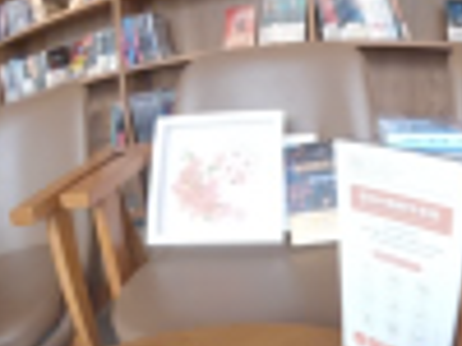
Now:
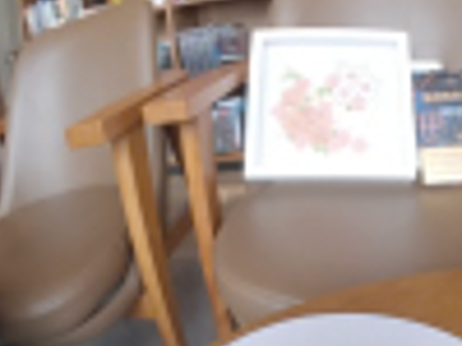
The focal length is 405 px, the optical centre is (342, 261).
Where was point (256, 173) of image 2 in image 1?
[157, 240]
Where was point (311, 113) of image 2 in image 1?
[202, 188]
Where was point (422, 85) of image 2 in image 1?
[294, 158]
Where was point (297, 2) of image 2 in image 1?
[200, 86]
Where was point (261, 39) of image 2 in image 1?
[163, 125]
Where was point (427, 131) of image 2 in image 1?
[297, 198]
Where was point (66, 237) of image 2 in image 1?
[19, 288]
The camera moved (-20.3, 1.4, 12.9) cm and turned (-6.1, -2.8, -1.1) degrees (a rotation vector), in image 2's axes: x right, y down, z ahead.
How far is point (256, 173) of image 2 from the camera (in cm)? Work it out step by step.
In image 1: (157, 240)
Lens distortion: too large to triangulate
Estimated depth ≈ 67.7 cm
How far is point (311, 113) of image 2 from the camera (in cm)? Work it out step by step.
In image 1: (202, 188)
Lens distortion: too large to triangulate
Estimated depth ≈ 69.4 cm
